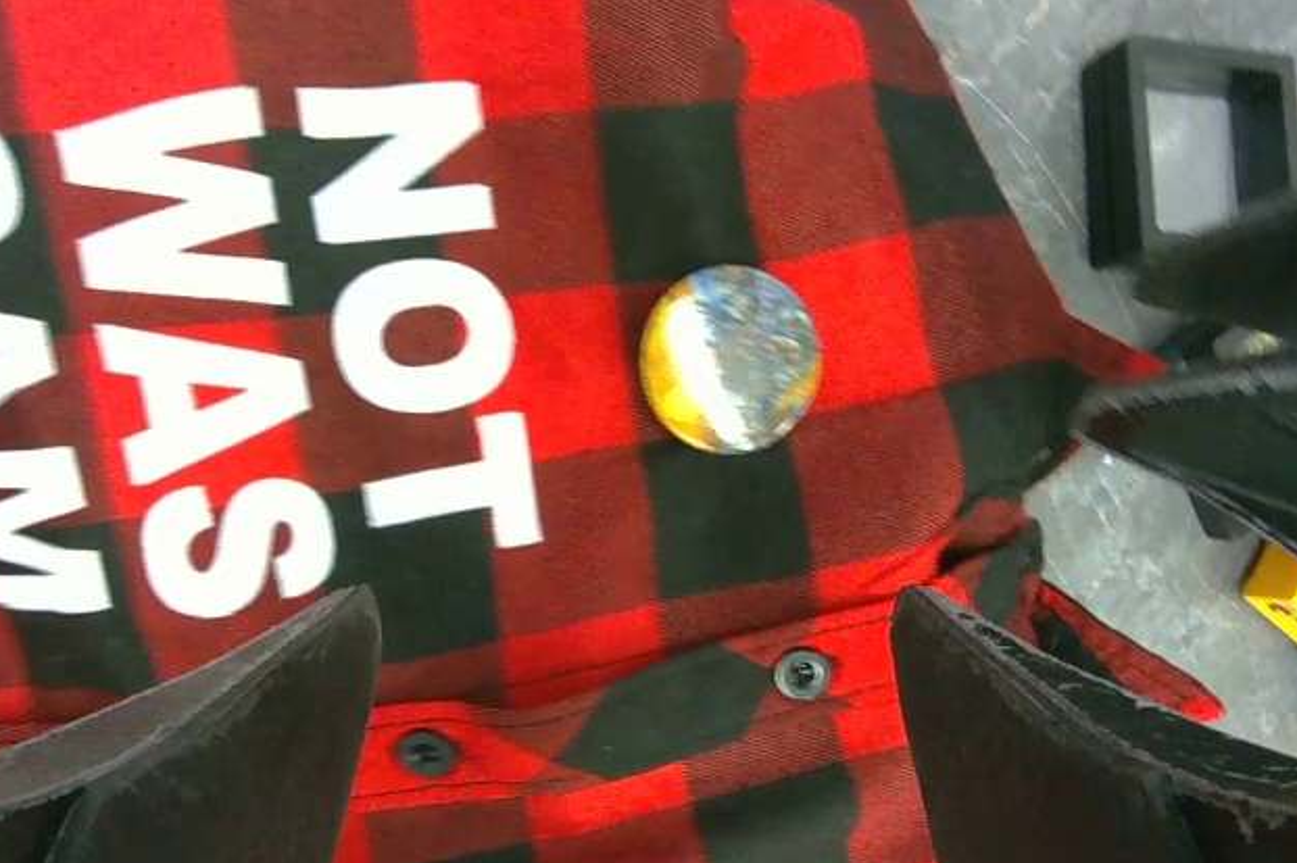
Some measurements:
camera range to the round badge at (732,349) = 0.207 m
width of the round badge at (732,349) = 0.043 m
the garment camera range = 0.183 m
